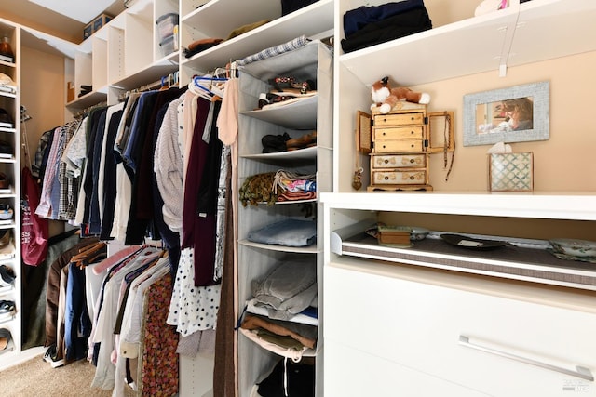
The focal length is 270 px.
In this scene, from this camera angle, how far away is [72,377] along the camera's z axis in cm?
178

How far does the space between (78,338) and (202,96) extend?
2.00m

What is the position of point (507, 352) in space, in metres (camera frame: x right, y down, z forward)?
(0.42, 0.31, 0.54)

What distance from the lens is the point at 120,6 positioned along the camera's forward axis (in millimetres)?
2166

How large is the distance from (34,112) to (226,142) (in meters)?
2.44

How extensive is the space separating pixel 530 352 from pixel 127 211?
1.56 meters

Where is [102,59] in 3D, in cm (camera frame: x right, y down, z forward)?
(-158, -113, 218)

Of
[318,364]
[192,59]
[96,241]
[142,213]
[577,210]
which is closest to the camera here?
[577,210]

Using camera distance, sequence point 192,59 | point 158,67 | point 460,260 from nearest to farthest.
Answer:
point 460,260 → point 192,59 → point 158,67

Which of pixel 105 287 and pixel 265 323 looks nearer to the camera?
pixel 265 323

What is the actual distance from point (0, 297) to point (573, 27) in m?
3.30

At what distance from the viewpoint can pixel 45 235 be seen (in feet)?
6.85

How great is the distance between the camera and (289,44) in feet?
3.23

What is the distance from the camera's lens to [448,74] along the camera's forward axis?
1.00 metres

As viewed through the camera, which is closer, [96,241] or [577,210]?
[577,210]

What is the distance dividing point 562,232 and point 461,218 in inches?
10.9

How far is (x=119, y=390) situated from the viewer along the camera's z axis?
1429 mm

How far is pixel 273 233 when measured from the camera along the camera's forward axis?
1.14 metres

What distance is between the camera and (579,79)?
832 millimetres

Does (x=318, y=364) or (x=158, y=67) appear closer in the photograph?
(x=318, y=364)

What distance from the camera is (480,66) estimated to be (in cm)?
93

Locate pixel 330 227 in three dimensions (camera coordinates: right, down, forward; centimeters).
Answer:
(10, 9, 84)

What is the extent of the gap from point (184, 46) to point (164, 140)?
66cm
